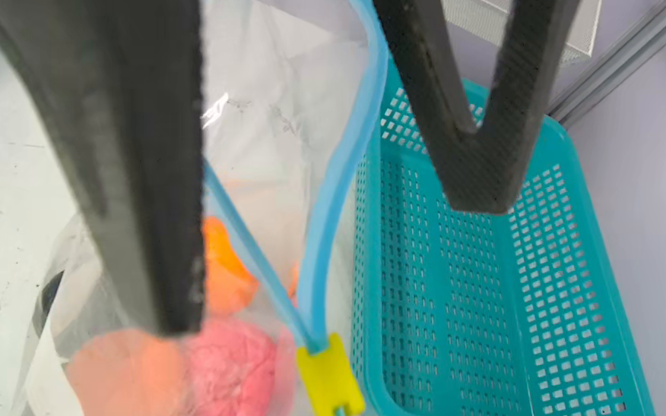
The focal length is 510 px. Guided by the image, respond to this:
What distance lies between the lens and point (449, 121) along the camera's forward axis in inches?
4.18

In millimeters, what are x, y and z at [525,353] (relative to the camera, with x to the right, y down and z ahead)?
(196, 136, 530)

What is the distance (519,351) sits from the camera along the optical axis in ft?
1.753

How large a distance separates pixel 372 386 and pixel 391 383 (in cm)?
13.0

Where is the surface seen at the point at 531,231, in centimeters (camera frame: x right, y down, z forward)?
(22.3, 2.3, 57.6)

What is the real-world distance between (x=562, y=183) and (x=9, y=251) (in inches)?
20.73

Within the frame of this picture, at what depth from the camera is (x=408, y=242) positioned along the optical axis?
0.546 m

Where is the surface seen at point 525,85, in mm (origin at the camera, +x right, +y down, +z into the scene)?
(35, -21, 91)

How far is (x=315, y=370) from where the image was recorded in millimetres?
96

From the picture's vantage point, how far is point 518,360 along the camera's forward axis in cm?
52.9

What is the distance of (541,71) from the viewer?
89mm

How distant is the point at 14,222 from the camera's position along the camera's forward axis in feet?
1.292

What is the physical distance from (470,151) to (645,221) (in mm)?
634

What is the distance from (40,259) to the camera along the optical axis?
389 millimetres

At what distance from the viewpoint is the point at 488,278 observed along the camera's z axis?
56.9cm
